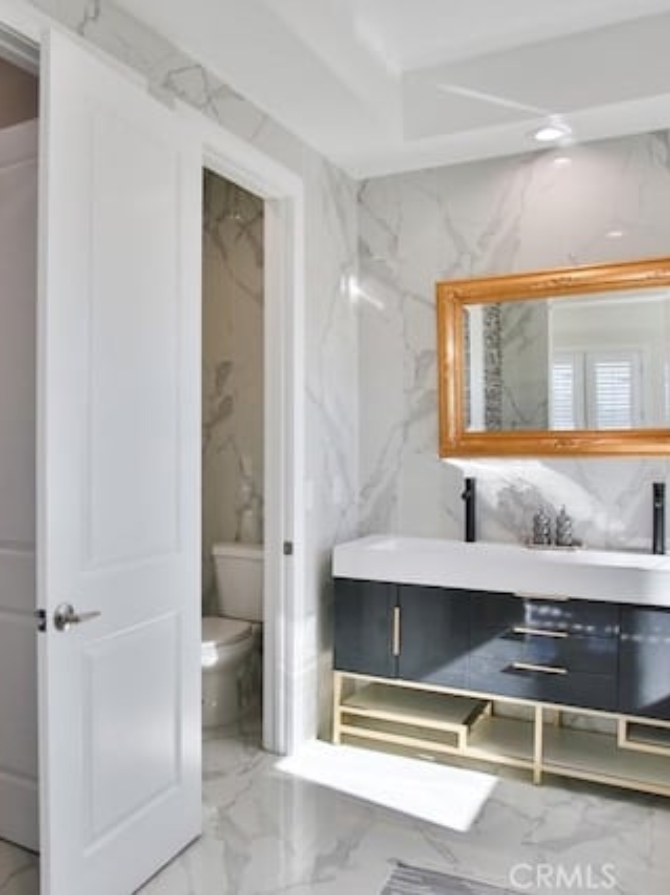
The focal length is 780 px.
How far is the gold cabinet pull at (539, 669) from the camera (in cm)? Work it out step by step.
Endpoints: (509, 665), (568, 671)
Physical span ≈ 21.8 cm
Span in the image = √((568 − 509)² + (671 − 665)²) = 59 px
Depth = focal length × physical span ÷ span in the image = 780 × 21.8 ÷ 59 = 288.2 cm
